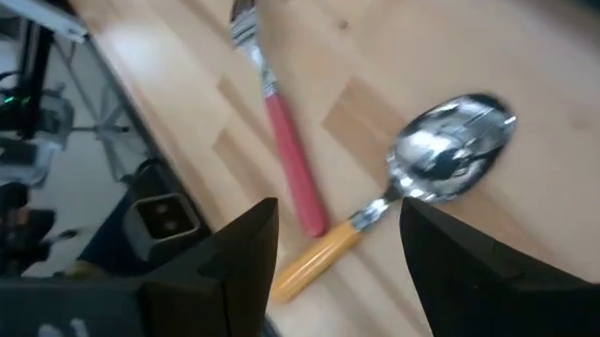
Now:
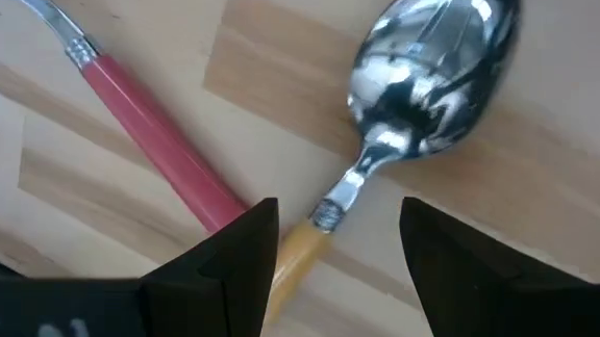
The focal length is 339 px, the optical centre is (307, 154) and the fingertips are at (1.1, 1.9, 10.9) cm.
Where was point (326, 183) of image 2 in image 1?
[365, 201]
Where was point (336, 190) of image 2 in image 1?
[370, 207]
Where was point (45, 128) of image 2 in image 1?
[237, 122]
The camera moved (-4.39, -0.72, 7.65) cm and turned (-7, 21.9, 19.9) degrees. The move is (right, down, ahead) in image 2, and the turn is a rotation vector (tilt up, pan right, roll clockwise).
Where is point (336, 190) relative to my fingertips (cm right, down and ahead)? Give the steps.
Same point in image 1: (370, 207)
Lens distortion: small
Without the rotation = (370, 207) rotated by (7, -21.9, -19.9) degrees = (248, 164)
Shift in x = 248 − 336 = -88 px
Pixels from centre = 248 − 307 = -59 px
Depth = (focal length × move right − pixels from centre × move ahead) / shift = (339 × (-4.39) − (-59) × 7.65) / (-88) = (-1488.21 − (-451.35)) / (-88) = -1036.86 / (-88) = 11.8 cm
Right of the camera = (x − centre x) × depth / focal length = (336 − 307) × 11.8 / 339 = 1.0 cm
Down from the camera = (y − centre y) × depth / focal length = (190 − 154) × 11.8 / 339 = 1.3 cm
Offset = (right, down, depth) − fingertips = (1.0, 1.3, 11.8) − (1.1, 1.9, 10.9) = (-0.1, -0.6, 0.9) cm
Would closing now pinch that exact spot? maybe
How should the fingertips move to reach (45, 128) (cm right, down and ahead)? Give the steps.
Same point in image 1: (237, 122)
Lens distortion: small, but the point shifts too little to triangulate reliably
Estimated depth ≈ 15.0 cm
Right of the camera ≈ -11.8 cm
Down from the camera ≈ -1.2 cm
Offset = (right, down, depth) − fingertips = (-11.8, -1.2, 15.0) − (1.1, 1.9, 10.9) = (-12.9, -3.1, 4.1) cm
Would closing now pinch that exact spot? no
